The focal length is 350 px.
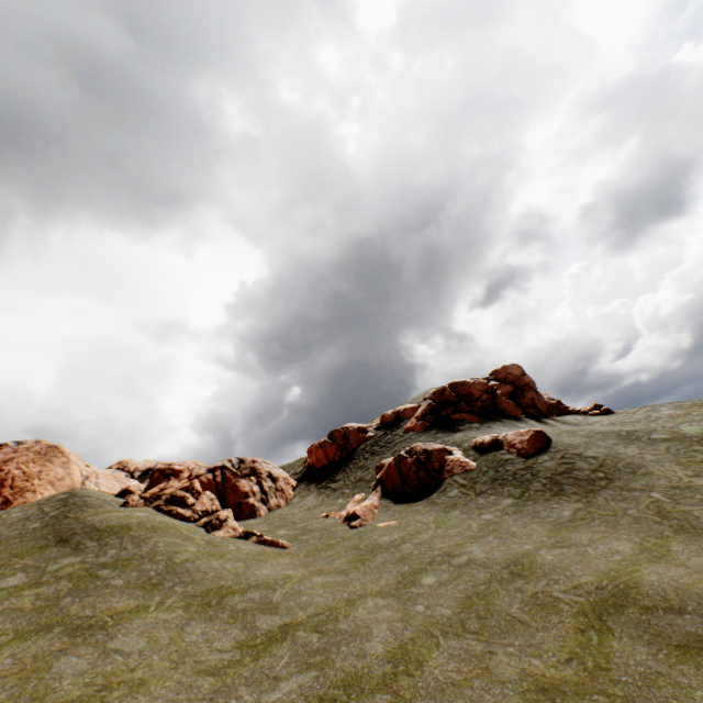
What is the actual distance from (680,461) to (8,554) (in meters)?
32.6

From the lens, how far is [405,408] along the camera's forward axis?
37969 mm

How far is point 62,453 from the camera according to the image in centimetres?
2834

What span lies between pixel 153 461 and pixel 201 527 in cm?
4880

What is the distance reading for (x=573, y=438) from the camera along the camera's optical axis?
23453 millimetres

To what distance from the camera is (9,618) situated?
10859 millimetres

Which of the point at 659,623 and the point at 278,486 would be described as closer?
the point at 659,623

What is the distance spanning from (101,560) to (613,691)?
1733 cm

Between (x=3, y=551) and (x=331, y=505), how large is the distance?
18400mm

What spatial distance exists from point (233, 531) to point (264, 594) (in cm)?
778

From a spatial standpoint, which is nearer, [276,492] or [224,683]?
[224,683]

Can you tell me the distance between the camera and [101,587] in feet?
41.8

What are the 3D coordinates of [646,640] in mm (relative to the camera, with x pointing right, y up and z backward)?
(7001, -6871, -8344)

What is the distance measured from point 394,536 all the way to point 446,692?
34.6 ft

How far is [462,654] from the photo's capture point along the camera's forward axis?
9.12 m

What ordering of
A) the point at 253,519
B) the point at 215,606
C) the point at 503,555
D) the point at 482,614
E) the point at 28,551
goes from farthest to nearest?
the point at 253,519 > the point at 28,551 > the point at 503,555 > the point at 215,606 > the point at 482,614

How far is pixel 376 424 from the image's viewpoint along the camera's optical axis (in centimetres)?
3931

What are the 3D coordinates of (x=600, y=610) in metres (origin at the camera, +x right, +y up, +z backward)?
(6.75, -7.01, -9.53)

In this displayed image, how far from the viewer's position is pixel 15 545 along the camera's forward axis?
16.1m

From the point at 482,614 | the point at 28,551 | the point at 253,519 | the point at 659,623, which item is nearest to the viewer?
the point at 659,623

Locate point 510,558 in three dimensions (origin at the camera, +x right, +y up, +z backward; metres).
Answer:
(5.96, -7.77, -13.20)

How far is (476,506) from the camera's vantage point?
1972 centimetres

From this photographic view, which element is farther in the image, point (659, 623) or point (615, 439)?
point (615, 439)
